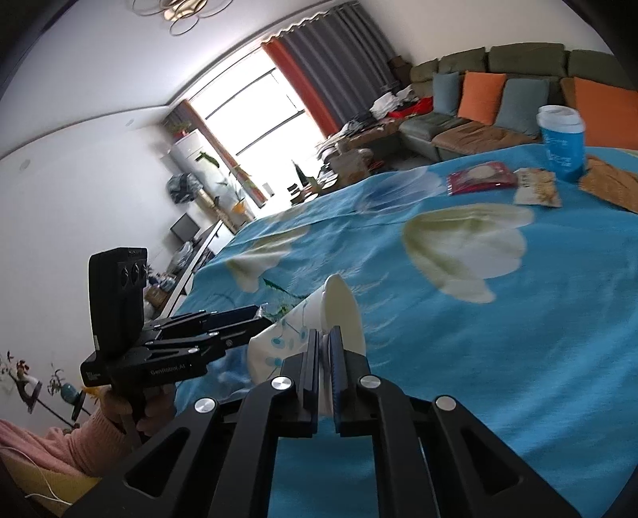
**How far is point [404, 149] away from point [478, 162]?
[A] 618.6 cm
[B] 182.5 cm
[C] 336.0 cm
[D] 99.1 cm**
B

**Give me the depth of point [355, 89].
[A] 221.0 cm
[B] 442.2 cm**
A

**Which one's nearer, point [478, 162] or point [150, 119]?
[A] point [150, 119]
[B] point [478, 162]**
B

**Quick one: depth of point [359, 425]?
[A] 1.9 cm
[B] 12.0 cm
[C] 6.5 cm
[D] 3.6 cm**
C

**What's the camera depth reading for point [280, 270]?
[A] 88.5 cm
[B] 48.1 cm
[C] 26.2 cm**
C

